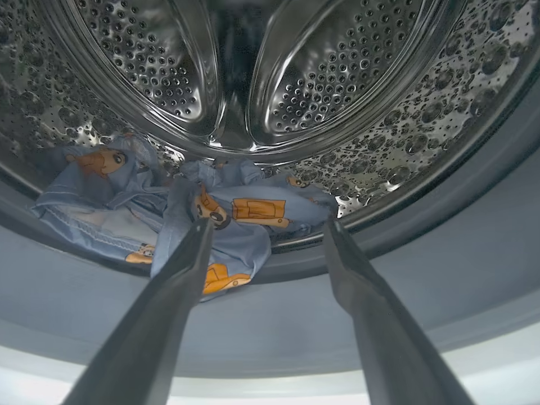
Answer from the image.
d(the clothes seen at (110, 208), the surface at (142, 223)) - 1 inch
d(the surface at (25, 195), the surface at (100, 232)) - 2 inches
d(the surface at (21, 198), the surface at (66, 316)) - 3 inches
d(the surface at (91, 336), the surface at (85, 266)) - 2 inches
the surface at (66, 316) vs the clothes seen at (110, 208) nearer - The surface at (66, 316)
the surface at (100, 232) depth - 7 inches
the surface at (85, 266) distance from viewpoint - 7 inches
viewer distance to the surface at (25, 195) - 7 inches
